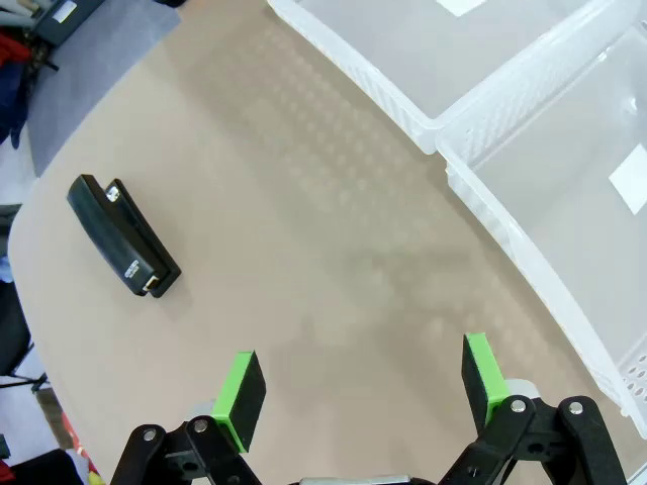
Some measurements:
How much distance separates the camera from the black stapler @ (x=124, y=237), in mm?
The distance from the camera to the black stapler @ (x=124, y=237) is 248 millimetres.
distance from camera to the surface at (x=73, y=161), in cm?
The camera is separated from the surface at (x=73, y=161) by 33.0 centimetres.
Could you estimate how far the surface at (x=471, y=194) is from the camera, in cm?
The z-distance from the camera to the surface at (x=471, y=194) is 20.3 centimetres.
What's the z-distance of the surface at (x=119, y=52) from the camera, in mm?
From the lens, the surface at (x=119, y=52) is about 1603 millimetres away.
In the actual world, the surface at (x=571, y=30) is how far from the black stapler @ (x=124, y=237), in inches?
The segment joining the surface at (x=571, y=30) and the black stapler @ (x=124, y=237) has a length of 13.4 inches.
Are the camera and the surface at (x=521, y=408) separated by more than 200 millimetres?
No.
